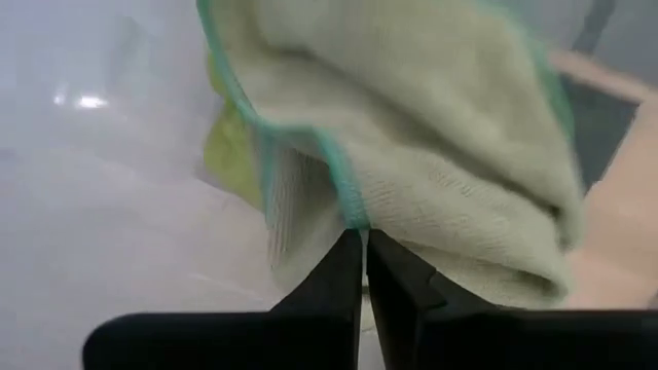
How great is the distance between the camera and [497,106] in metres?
0.163

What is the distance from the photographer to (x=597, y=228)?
310 millimetres

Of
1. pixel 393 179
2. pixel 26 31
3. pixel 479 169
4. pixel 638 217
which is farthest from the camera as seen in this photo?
pixel 638 217

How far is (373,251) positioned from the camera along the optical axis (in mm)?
90

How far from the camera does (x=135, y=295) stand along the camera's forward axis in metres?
0.285

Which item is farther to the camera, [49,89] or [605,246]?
[605,246]

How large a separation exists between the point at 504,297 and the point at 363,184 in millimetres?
85

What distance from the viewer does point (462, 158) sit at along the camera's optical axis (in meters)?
0.155

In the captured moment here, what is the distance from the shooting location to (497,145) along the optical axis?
0.157 meters

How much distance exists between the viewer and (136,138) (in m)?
0.257

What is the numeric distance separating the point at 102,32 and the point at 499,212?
0.935ft

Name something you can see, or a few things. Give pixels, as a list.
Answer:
- pale green towel [432, 154]

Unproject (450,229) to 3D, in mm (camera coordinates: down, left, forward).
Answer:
(17, -45, 127)

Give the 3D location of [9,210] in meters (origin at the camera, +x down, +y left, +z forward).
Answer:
(0.019, 0.255, 0.262)

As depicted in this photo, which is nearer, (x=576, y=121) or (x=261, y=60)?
(x=261, y=60)

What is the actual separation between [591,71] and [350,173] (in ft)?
0.892

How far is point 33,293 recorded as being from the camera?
27.8cm

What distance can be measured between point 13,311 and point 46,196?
0.108 metres
